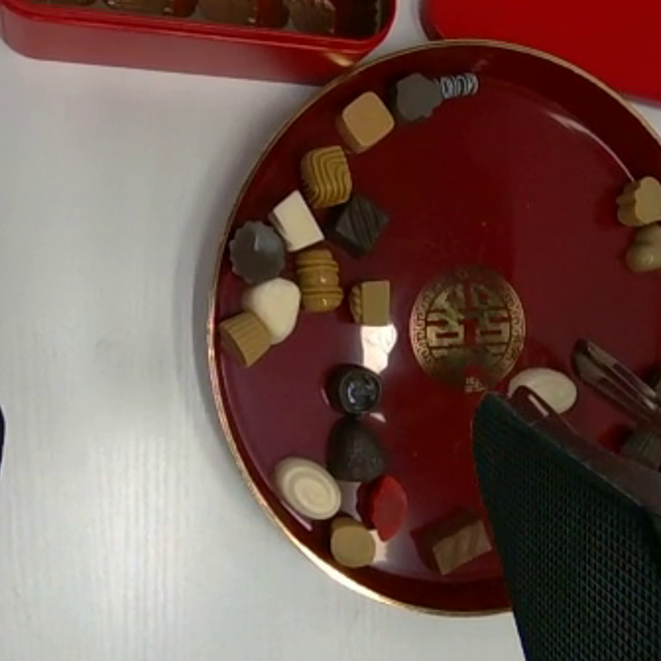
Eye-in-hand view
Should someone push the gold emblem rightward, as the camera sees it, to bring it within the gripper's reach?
no

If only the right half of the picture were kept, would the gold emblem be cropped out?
no

